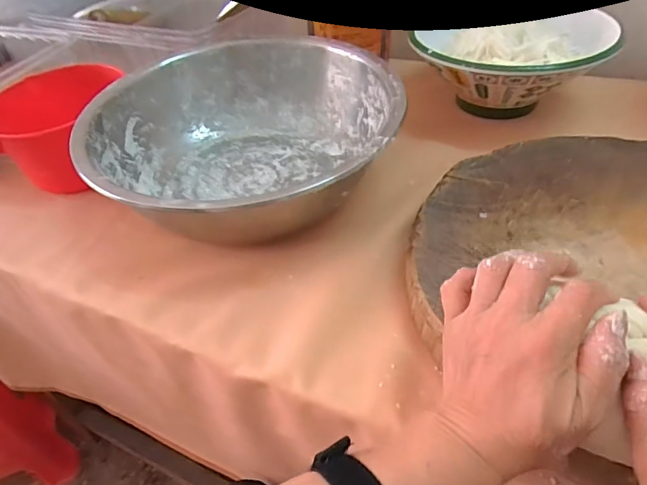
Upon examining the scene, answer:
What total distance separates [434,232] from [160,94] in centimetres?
39.4

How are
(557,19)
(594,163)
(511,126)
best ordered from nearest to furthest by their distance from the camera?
(594,163), (557,19), (511,126)

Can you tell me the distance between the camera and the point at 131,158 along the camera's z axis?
54.8 centimetres

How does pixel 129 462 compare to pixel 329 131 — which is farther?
pixel 129 462

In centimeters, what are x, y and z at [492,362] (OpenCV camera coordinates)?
(9.1, 6.5, 26.2)

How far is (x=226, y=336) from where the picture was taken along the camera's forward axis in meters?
0.403

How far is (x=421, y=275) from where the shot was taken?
38.9 cm

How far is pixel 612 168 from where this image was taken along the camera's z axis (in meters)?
0.470

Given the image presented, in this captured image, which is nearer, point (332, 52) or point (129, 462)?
point (332, 52)

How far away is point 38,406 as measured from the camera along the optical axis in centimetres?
96.4

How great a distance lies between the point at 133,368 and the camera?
0.496 meters

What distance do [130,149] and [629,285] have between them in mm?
519

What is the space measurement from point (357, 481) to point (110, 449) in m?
1.063

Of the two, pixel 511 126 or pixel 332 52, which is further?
pixel 511 126

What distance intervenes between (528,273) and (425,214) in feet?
0.593

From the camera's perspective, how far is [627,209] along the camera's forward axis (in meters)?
0.433

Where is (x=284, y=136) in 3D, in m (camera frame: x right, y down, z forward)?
(-0.054, -0.144, 0.629)

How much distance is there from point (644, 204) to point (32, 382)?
84.7 cm

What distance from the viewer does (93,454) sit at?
1056mm

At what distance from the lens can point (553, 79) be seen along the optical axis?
20.64 inches

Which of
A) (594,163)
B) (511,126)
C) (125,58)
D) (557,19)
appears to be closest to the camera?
(594,163)

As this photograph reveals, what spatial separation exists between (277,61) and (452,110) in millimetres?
254

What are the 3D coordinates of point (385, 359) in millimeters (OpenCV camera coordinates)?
(49, 94, 377)
